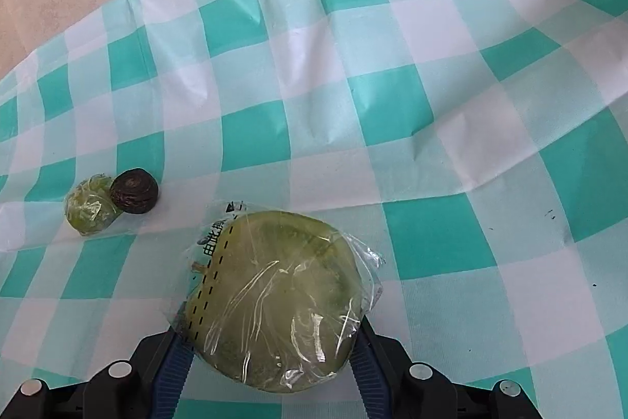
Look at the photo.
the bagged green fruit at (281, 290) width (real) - 6.0 cm
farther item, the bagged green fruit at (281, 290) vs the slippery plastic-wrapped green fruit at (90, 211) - The slippery plastic-wrapped green fruit
